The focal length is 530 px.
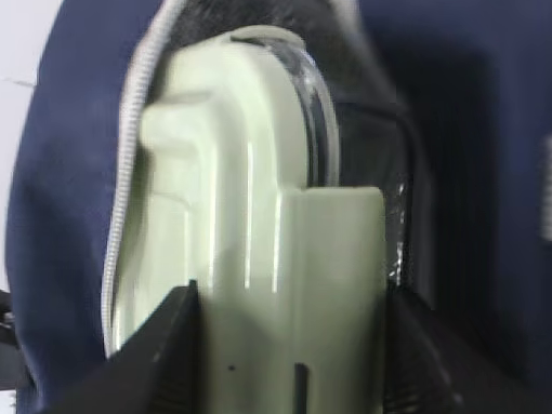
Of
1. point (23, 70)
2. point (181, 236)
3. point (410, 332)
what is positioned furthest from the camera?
point (23, 70)

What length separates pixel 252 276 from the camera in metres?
0.100

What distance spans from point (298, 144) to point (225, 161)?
0.050ft

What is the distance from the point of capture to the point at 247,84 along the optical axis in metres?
0.104

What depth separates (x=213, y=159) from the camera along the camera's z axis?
0.344 ft

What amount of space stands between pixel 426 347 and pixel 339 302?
0.060ft

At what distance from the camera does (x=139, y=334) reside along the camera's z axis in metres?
0.094

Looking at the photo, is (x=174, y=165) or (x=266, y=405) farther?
(x=174, y=165)

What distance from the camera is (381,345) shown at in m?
0.107

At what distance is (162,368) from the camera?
0.274 feet

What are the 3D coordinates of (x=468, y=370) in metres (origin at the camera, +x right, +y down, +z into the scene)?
(0.029, 0.025, 0.081)

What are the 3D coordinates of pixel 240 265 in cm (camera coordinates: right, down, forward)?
(-0.7, 1.1, 10.2)

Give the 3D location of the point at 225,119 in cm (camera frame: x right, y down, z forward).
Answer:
(-1.0, -1.7, 10.6)

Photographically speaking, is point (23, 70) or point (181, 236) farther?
point (23, 70)

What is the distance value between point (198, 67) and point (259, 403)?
0.072 meters

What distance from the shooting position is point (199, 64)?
0.389ft

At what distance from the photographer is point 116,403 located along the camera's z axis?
0.243ft

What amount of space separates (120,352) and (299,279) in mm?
32

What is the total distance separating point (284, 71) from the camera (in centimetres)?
10.3

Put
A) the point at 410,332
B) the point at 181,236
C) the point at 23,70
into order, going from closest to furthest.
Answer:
the point at 410,332 → the point at 181,236 → the point at 23,70

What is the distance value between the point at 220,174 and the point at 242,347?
0.033 meters

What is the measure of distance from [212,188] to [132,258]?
54 millimetres

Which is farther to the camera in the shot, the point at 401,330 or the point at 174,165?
the point at 174,165
